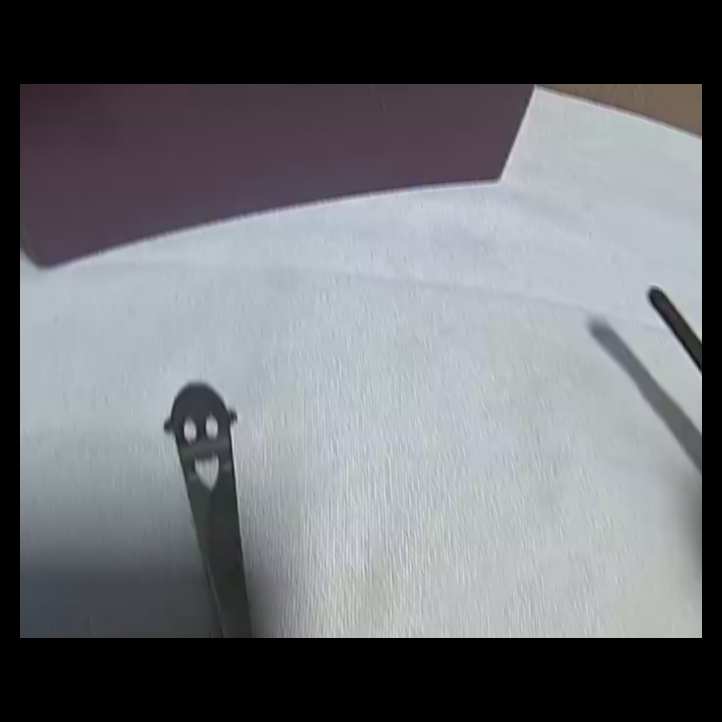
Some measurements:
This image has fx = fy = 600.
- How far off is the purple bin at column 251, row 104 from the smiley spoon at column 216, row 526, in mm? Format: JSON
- {"answer_mm": 110}
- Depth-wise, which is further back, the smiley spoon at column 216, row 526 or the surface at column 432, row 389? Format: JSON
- {"answer": "surface at column 432, row 389"}
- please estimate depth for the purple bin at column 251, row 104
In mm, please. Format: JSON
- {"answer_mm": 150}
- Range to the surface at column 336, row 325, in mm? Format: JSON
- {"answer_mm": 169}
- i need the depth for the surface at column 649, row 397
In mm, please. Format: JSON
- {"answer_mm": 176}
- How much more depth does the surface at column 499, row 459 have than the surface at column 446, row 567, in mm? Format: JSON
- {"answer_mm": 20}
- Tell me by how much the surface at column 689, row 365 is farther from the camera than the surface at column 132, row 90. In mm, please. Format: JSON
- {"answer_mm": 59}
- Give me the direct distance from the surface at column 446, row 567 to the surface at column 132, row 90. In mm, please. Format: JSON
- {"answer_mm": 136}
